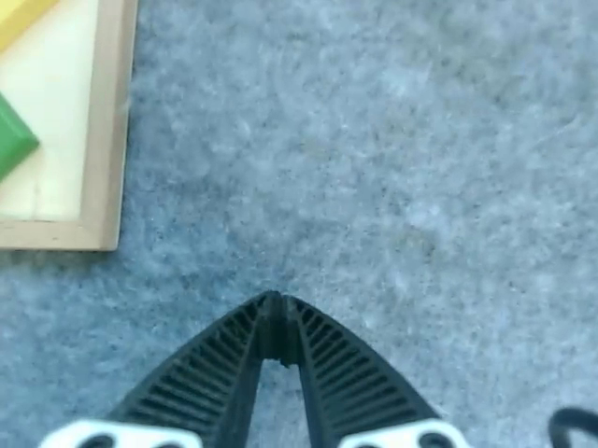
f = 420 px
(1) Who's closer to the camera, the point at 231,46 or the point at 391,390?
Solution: point at 391,390
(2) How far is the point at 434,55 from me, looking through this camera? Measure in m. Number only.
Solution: 0.139
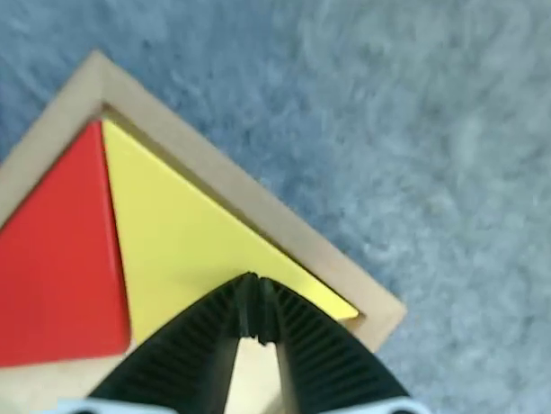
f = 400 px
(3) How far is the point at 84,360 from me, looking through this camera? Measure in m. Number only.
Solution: 0.126
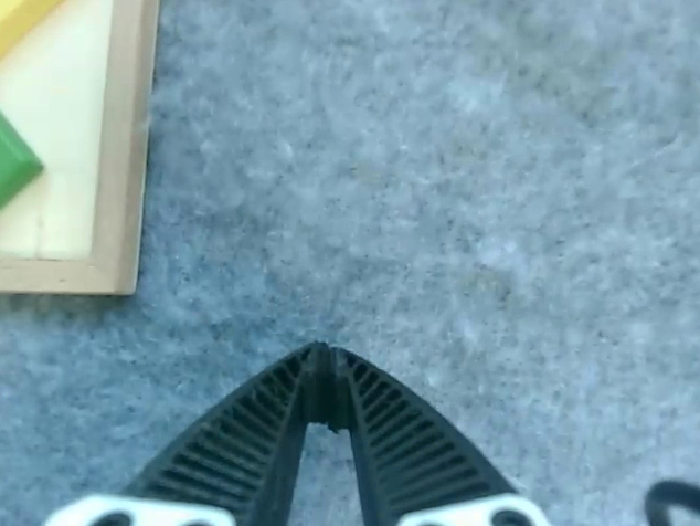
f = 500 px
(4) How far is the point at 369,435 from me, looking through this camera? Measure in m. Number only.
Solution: 0.094
